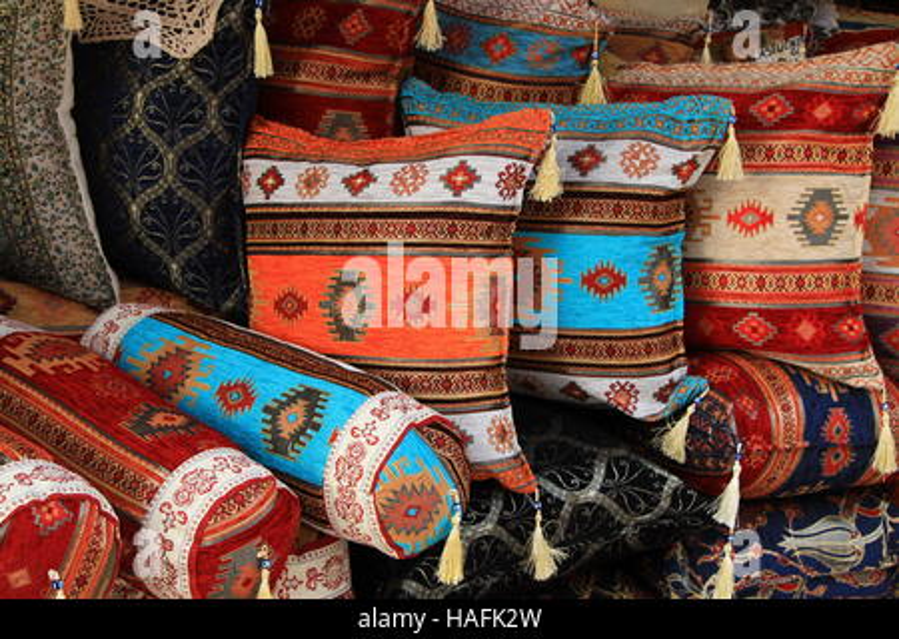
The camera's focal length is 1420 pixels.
As the crow flies, the cylindrical bolster pillow at (302,422) to point (398,210) is 0.27 meters.
Measured from the camera, the cylindrical bolster pillow at (302,422) is 1.40 meters away.
The tassel at (452,550) appears at a camera distance of 1.45 meters.
The tassel at (452,550) and point (186,336) are 0.37 meters apart.
Point (186,336) sits 1.53 meters from the camera.
In this image, the depth of point (398,210) is roughly 1.53 meters.
Between point (308,420) and point (638,338), the object deeper in the scene is point (638,338).
